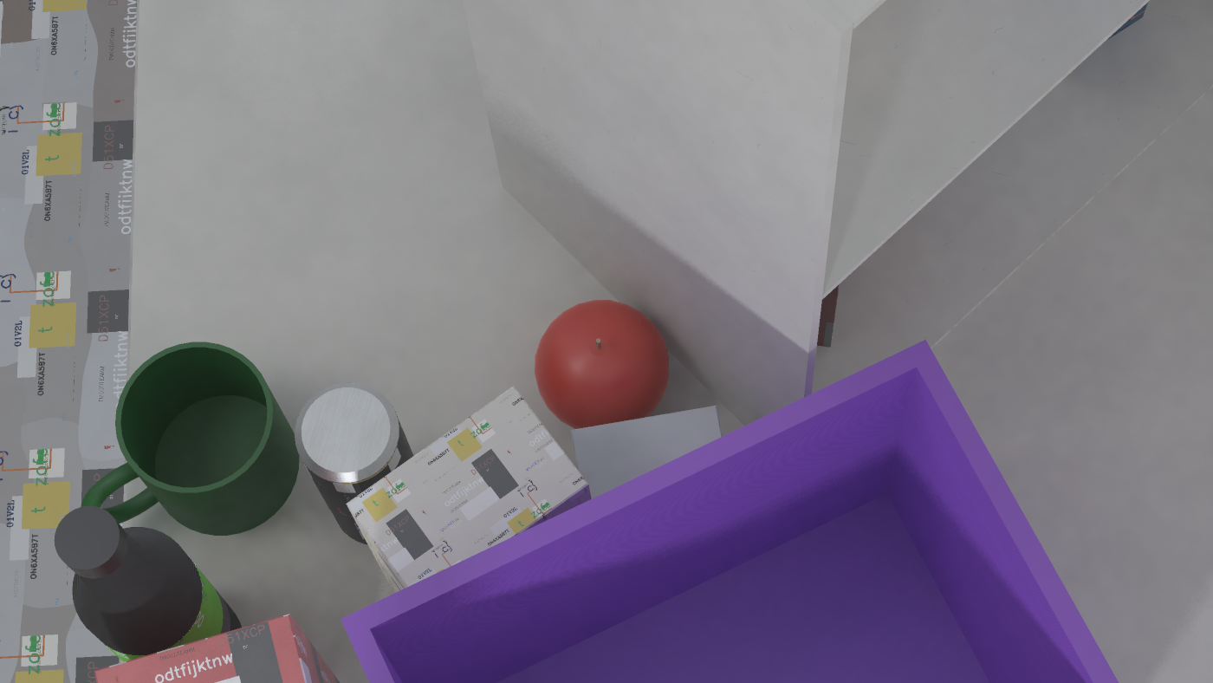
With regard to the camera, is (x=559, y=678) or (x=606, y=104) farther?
(x=559, y=678)

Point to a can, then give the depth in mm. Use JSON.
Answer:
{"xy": [349, 445], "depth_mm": 1236}

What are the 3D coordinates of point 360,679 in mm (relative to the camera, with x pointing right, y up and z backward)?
(-133, -183, -1333)

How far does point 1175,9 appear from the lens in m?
1.437

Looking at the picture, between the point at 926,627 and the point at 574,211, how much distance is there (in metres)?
0.294

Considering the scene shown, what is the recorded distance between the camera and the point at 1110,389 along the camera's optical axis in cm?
136.9

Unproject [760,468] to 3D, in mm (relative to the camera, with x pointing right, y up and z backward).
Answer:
(74, -61, -1180)

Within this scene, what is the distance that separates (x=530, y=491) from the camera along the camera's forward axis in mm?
1204

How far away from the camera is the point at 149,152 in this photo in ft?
4.731

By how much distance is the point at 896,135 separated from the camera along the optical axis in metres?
1.126

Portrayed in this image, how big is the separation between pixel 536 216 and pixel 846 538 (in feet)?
0.839

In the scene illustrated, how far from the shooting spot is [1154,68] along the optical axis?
4.678ft

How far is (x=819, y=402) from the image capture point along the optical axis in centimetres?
114.3

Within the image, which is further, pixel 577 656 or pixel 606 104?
pixel 577 656

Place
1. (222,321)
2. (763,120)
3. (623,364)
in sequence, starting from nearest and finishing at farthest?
(763,120) → (623,364) → (222,321)

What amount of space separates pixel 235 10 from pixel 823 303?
0.412 meters

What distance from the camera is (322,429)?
1.240 meters

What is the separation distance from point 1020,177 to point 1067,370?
4.60 inches
